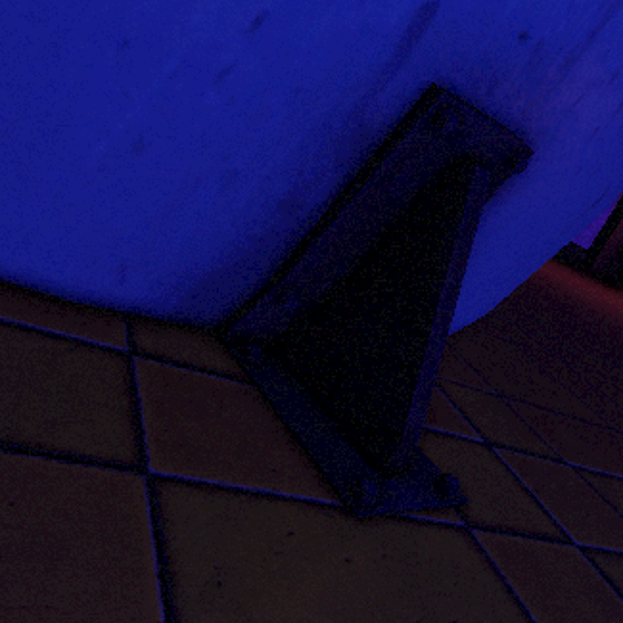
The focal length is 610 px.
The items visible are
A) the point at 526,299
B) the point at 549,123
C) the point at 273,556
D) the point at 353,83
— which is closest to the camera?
the point at 273,556

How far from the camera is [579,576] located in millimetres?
1772

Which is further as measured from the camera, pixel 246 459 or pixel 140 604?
pixel 246 459

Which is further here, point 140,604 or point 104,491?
point 104,491

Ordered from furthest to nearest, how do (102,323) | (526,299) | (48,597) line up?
1. (526,299)
2. (102,323)
3. (48,597)

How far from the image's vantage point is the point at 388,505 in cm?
158

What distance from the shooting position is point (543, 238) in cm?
251

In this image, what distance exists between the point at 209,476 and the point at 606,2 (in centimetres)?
158

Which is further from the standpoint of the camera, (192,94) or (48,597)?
(192,94)

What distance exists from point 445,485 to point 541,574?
30 centimetres

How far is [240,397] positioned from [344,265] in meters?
0.48

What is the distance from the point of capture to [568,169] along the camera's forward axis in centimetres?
205

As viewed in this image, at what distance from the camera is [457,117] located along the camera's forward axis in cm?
150

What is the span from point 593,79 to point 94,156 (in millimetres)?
1453

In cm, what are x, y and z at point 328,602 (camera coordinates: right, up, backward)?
(3, -52, -121)

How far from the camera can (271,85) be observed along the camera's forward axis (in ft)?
4.37

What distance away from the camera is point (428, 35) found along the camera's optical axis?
1.38 m

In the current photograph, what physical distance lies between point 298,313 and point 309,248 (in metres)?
0.28

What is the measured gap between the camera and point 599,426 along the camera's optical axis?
3206 millimetres

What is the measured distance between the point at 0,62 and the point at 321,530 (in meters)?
1.18

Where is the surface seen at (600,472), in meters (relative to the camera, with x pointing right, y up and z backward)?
(1.15, -0.62, -2.60)

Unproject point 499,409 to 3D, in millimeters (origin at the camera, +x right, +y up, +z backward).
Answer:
(787, -389, -2688)

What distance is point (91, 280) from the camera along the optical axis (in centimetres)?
164
